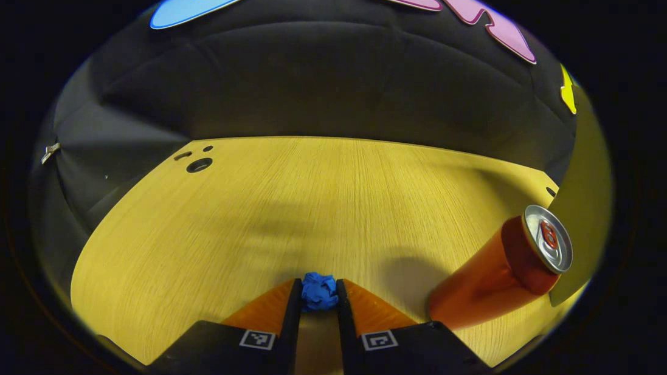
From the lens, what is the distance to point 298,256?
0.527ft

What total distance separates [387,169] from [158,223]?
1.123 ft

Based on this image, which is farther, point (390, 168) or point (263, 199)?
point (390, 168)

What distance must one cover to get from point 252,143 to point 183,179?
0.163 metres

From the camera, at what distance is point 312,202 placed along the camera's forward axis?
0.224 m

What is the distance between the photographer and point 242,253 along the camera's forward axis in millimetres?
156

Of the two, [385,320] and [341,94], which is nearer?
[385,320]

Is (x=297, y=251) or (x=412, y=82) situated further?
(x=412, y=82)

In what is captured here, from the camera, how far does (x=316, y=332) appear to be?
0.103 metres

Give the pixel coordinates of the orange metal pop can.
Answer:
(493,276)

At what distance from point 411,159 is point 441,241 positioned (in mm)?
199

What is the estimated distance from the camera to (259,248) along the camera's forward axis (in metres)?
0.163

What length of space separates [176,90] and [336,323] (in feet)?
1.599

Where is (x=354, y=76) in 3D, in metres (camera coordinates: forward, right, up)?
(0.263, 0.037, 0.200)

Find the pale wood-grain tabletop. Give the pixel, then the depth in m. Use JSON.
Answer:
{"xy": [292, 205], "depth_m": 0.217}

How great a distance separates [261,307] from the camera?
0.278 ft

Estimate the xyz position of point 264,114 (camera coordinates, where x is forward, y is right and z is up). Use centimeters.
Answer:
(32.4, -12.5, 15.7)

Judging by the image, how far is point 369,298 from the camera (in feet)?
0.340

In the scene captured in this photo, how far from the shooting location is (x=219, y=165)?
291 millimetres
